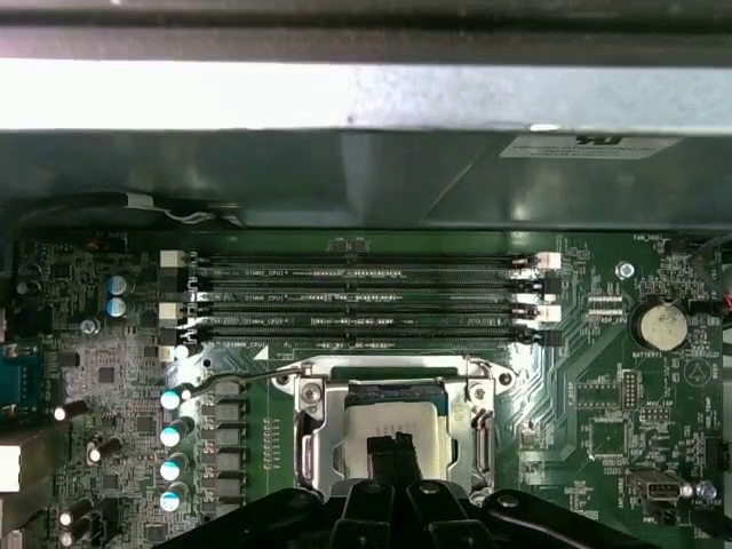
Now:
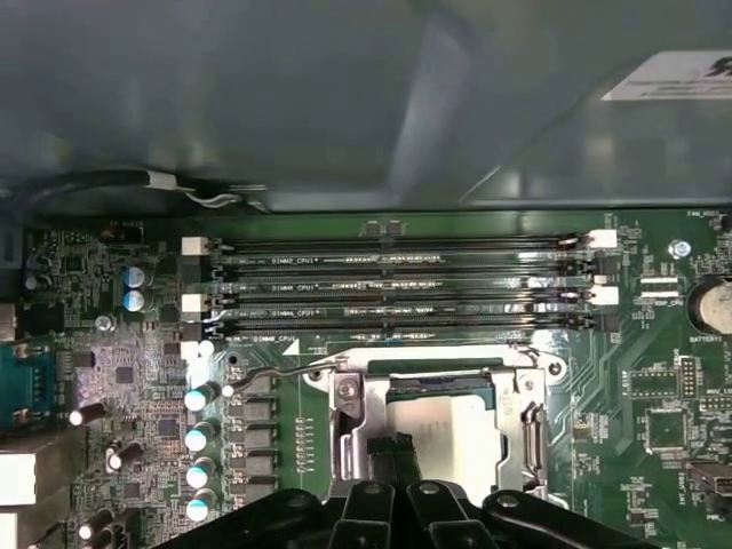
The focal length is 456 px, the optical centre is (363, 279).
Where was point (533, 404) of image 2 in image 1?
[483, 411]
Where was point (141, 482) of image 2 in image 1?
[119, 474]
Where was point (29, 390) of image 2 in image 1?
[17, 387]
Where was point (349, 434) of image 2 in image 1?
[310, 434]
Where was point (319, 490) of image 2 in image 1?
[284, 485]
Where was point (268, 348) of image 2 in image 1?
[239, 353]
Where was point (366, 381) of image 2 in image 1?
[328, 386]
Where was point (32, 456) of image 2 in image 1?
[17, 448]
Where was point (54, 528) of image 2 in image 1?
[37, 515]
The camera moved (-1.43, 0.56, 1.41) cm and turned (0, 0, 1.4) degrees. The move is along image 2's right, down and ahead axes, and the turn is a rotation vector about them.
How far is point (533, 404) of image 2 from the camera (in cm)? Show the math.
In image 1: (483, 411)
Lens distortion: small
Without the rotation = (483, 411) rotated by (0, 0, -1.4) degrees = (486, 408)
Shift in x = 486 - 533 = -47 px
Pixels from centre = 486 - 363 = 123 px
Depth = (focal length · move right - pixels from centre · move ahead) / shift = (456 · (-1.43) - 123 · 1.41) / (-47) = (-652.08 - 173.43) / (-47) = -825.51 / (-47) = 17.6 cm
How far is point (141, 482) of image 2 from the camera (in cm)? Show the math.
In image 1: (119, 474)
Lens distortion: small
Without the rotation = (119, 474) rotated by (0, 0, -1.4) degrees = (124, 480)
Shift in x = 124 - 141 = -17 px
Pixels from centre = 124 - 363 = -239 px
Depth = (focal length · move right - pixels from centre · move ahead) / shift = (456 · (-1.43) - (-239) · 1.41) / (-17) = (-652.08 - (-336.99)) / (-17) = -315.09 / (-17) = 18.5 cm
